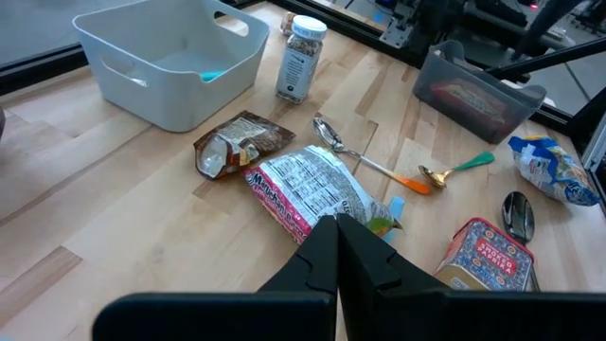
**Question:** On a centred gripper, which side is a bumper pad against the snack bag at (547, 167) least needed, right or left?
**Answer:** left

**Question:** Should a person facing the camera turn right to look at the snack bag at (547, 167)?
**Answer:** no

